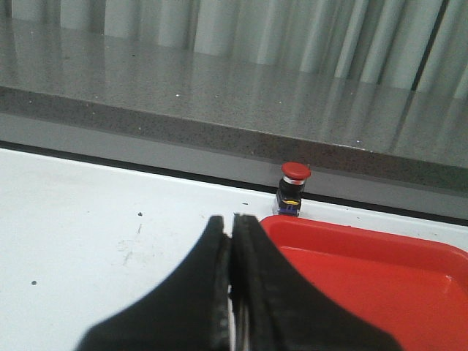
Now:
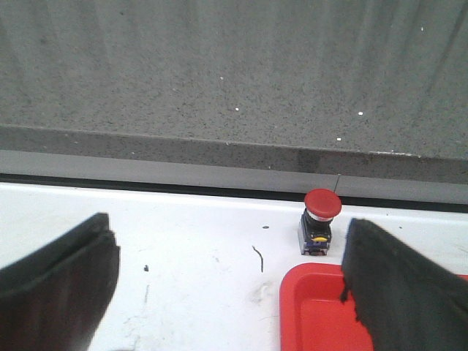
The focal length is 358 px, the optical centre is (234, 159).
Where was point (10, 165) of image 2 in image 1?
[25, 133]
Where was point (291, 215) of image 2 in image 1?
[267, 199]
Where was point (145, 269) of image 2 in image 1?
[139, 214]
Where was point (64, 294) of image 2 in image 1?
on the gripper
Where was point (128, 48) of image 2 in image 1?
[139, 72]
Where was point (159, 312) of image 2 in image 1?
[150, 240]
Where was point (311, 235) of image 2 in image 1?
[285, 199]
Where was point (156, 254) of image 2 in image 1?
[149, 206]
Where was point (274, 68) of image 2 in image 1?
[259, 98]
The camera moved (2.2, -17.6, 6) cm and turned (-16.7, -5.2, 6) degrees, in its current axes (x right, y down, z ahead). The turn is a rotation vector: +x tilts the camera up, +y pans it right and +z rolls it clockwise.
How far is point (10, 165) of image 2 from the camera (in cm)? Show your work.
In image 1: (25, 133)
Lens distortion: small
Corrected for the turn = (25, 133) rotated by (16.7, 5.2, -6) degrees = (49, 48)
Parallax in y = 48 - 165 = -117 px
Pixels from centre = 48 - 159 = -111 px
Depth = (focal length * move down - pixels from centre * move ahead) / parallax = (358 * (-17.6) - (-111) * 6) / (-117) = (-6300.8 - (-666)) / (-117) = -5634.8 / (-117) = 48.2 cm
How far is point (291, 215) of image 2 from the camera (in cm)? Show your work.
In image 1: (267, 199)
Lens distortion: small
Corrected for the turn = (267, 199) rotated by (16.7, 5.2, -6) degrees = (299, 88)
Parallax in y = 88 - 215 = -127 px
Pixels from centre = 88 - 159 = -71 px
Depth = (focal length * move down - pixels from centre * move ahead) / parallax = (358 * (-17.6) - (-71) * 6) / (-127) = (-6300.8 - (-426)) / (-127) = -5874.8 / (-127) = 46.3 cm
